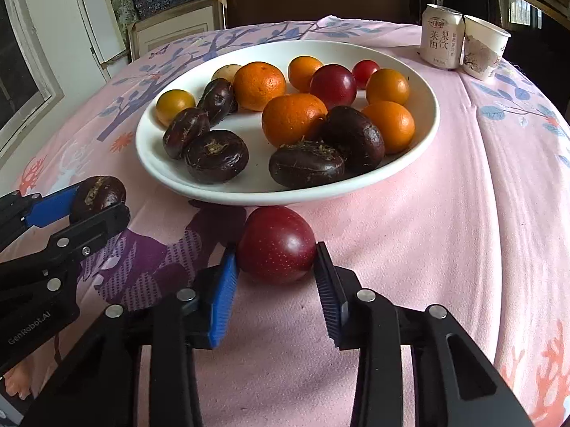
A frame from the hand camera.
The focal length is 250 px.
Q: Nudge the drink can @ x=443, y=25 a little rightward in the picture: are the dark fruit @ x=216, y=157 and the drink can @ x=443, y=25 then closer together or further apart?
A: further apart
Q: If a pointer landed on the dark fruit @ x=216, y=157 when it was meant for the drink can @ x=443, y=25, which direction would correct it, left or right?
A: right
Q: Reading the picture as a north-up map, is the drink can @ x=443, y=25 further south than the dark fruit @ x=216, y=157?
A: no
